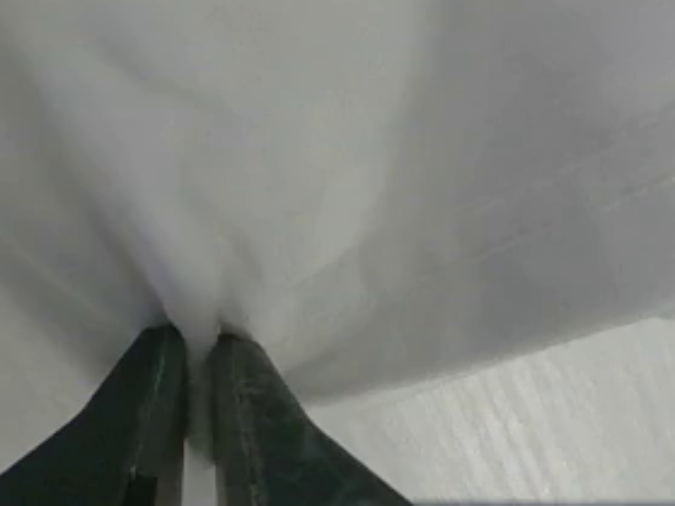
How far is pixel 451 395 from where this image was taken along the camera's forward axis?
0.167 m

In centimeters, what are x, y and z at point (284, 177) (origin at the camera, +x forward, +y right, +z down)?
(14.0, -0.7, -1.0)

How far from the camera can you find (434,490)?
17.8 cm

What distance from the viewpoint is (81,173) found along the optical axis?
5.27 inches

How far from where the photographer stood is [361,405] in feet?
0.537

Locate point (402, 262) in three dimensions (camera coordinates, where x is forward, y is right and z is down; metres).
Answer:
(0.146, 0.009, 0.001)

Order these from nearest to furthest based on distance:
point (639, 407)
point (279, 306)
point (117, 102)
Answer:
point (117, 102) < point (279, 306) < point (639, 407)

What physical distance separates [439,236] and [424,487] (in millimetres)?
54

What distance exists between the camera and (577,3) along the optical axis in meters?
0.119

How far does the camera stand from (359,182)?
0.142m

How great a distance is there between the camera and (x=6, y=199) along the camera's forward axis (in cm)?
13.4

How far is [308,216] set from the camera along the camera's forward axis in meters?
0.144

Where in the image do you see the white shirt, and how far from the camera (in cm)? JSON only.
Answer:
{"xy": [277, 8], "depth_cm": 12.7}

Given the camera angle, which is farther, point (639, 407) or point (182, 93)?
point (639, 407)

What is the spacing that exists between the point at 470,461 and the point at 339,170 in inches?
2.40

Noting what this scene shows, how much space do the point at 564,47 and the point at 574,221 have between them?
2.1 cm
